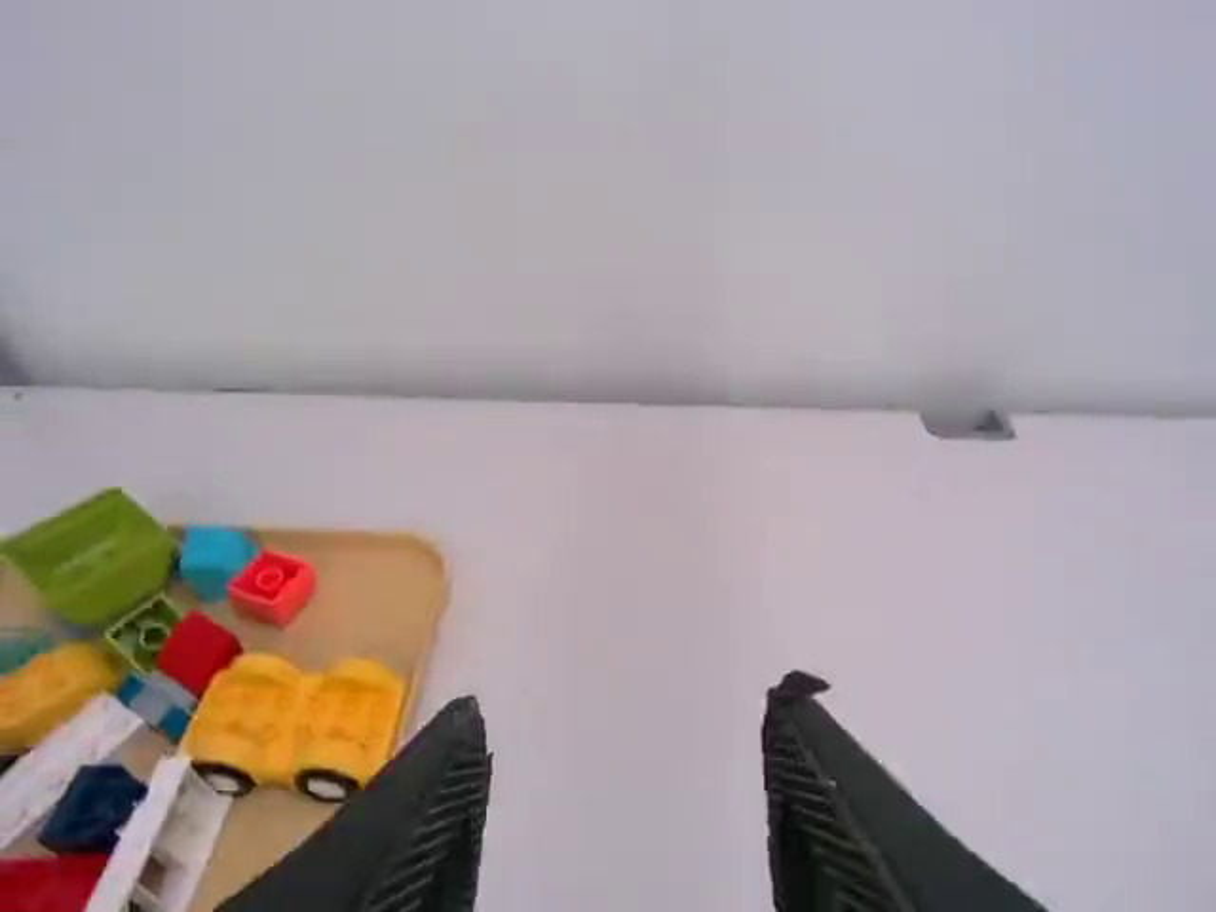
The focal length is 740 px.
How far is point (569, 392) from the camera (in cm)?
59.7
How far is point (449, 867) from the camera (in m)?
0.080
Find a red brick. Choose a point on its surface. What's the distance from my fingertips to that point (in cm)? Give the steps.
Where the fingertips would meet: at (628, 732), depth ≈ 9.5 cm
Red brick: at (196, 648), depth ≈ 36.9 cm
Forward = object depth - fingertip depth = 36.9 - 9.5 = 27.4 cm
Right of the fingertips ≈ -21.5 cm
Down from the fingertips ≈ 5.9 cm
Straight-line distance = √(forward² + right² + down²) = √(27.4² + (-21.5)² + 5.9²) = 35.3 cm
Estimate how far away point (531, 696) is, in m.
0.386
